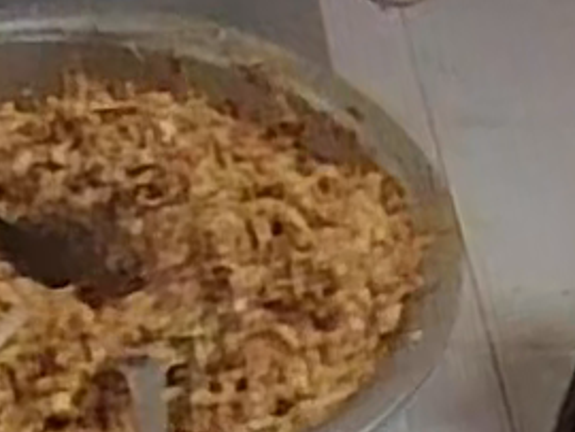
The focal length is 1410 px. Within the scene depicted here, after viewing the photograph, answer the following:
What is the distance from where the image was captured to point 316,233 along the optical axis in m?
0.663

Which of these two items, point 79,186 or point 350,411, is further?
point 79,186

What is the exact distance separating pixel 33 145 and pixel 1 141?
0.020m

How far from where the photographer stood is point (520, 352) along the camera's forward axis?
1854 millimetres

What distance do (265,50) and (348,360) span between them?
0.778 feet

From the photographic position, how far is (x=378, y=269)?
649 mm

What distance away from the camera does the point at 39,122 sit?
0.724 m

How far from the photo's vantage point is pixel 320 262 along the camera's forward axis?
64.5 centimetres

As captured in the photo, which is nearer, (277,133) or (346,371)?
(346,371)

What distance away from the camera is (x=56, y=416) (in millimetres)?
607

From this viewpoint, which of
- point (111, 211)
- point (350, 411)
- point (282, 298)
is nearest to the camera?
point (350, 411)

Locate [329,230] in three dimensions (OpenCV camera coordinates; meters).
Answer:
(0.019, 0.007, 0.669)

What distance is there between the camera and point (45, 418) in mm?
607

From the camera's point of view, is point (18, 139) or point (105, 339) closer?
point (105, 339)

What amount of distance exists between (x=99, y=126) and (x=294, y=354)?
0.179m

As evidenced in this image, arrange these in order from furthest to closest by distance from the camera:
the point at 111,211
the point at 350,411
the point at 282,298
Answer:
the point at 111,211, the point at 282,298, the point at 350,411

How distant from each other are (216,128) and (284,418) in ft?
0.750

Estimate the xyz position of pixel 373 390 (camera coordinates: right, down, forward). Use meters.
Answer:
(0.035, 0.071, 0.577)

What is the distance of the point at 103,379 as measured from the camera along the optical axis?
61.4cm

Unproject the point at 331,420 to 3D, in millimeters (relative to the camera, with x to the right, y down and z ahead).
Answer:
(17, 82, 567)

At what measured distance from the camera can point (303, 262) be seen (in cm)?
64.5

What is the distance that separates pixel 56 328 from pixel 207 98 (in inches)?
7.23

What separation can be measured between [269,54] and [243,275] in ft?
0.597
